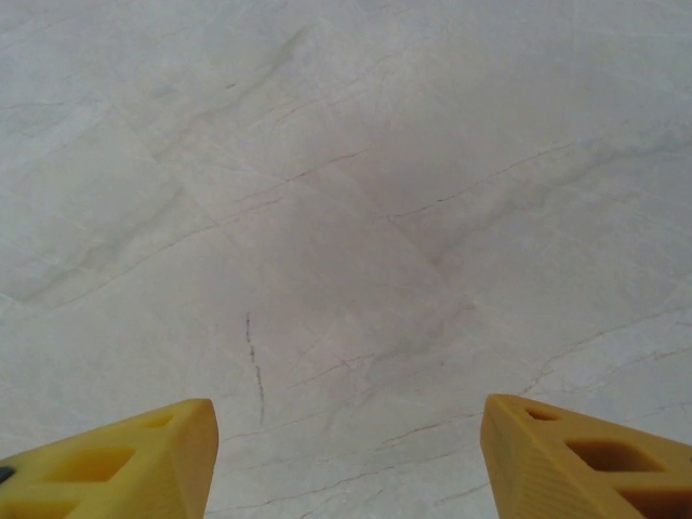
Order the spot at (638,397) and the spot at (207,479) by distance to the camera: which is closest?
the spot at (207,479)
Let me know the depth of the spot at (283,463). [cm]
16.8 cm
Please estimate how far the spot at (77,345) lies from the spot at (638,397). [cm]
23.2 cm
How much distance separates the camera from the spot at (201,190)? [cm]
19.5 cm
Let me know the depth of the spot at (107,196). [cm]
20.0 cm
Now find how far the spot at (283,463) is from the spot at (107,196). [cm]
14.5 cm
